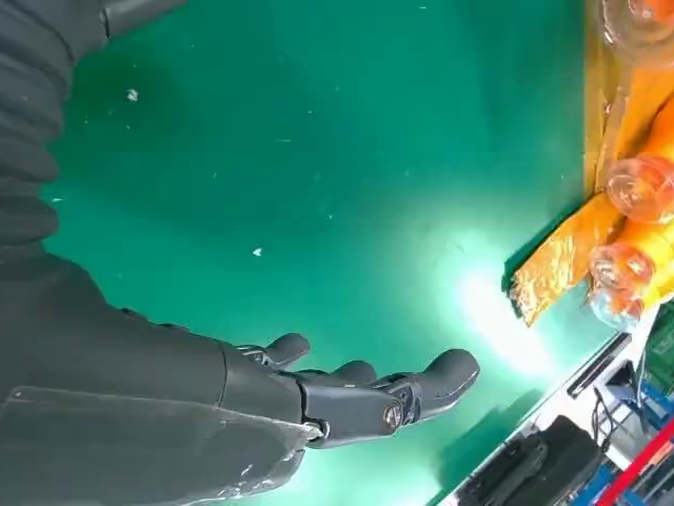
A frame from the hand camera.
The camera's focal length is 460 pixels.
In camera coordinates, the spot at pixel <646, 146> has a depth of 40.3 centimeters.
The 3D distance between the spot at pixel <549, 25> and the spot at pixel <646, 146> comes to 21.5 centimeters.
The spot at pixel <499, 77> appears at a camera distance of 26.6 centimeters.
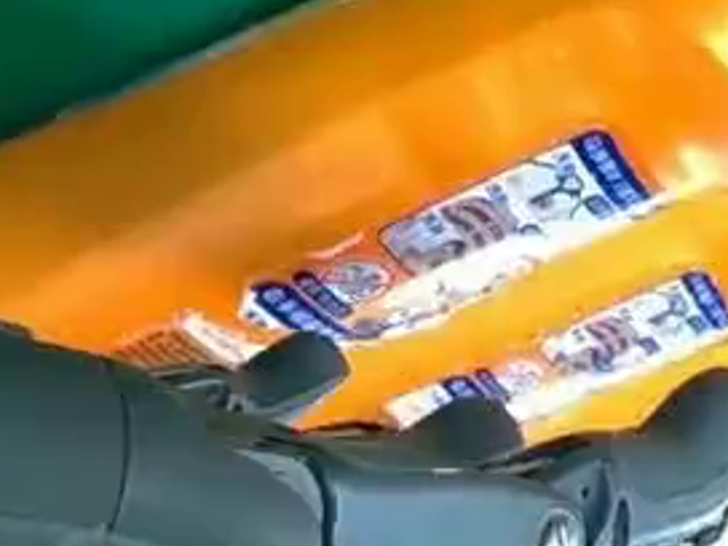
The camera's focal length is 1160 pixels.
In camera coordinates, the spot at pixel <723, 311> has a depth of 31.4 centimeters.
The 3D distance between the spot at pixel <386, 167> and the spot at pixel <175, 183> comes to 4.5 centimeters.
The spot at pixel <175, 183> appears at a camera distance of 24.5 centimeters.
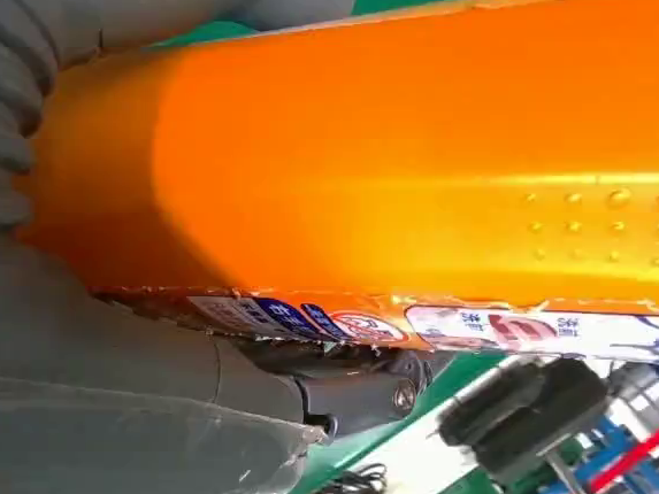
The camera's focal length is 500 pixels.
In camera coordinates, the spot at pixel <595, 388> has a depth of 78.9 centimeters.
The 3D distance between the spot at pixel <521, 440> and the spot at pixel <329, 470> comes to 32.0 centimeters.
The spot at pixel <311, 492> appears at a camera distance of 71.5 centimeters.
